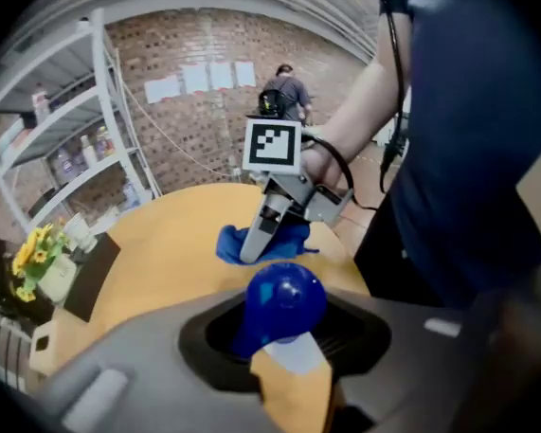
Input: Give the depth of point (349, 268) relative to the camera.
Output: About 23 centimeters.
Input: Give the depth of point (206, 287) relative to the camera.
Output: About 24 centimeters.
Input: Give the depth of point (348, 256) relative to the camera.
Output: About 25 centimeters.
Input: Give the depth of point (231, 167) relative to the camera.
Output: About 164 centimeters.
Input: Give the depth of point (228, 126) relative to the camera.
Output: About 139 centimeters.
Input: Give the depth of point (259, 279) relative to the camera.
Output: About 8 centimeters.
